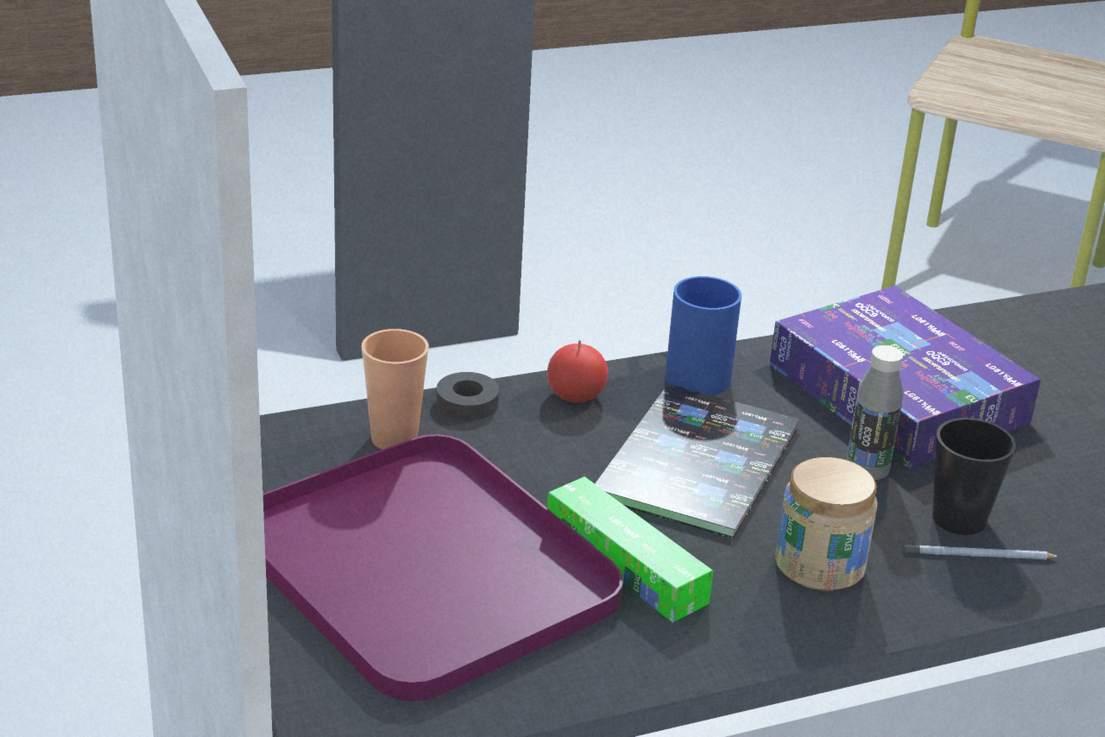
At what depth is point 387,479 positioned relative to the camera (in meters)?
1.773

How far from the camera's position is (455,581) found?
1.643 metres

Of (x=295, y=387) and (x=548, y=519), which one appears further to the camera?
(x=295, y=387)

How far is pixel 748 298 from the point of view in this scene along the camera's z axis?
12.457 feet

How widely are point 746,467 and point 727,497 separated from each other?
5.9 centimetres

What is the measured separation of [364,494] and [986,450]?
1.997ft

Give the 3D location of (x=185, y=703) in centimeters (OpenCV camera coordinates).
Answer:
(-34.8, 31.8, 170.2)

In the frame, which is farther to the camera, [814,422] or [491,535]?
[814,422]

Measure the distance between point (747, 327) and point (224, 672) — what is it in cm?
239.1

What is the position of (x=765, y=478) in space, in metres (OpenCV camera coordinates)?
(0.214, 0.111, 1.804)

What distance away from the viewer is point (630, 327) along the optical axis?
12.028ft

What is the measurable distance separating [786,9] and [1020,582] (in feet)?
12.016

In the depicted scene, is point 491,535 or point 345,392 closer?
point 491,535

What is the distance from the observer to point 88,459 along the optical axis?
317.2 centimetres

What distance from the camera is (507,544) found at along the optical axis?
5.554ft

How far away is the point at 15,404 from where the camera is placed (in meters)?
3.309

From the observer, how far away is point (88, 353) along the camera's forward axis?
136.70 inches
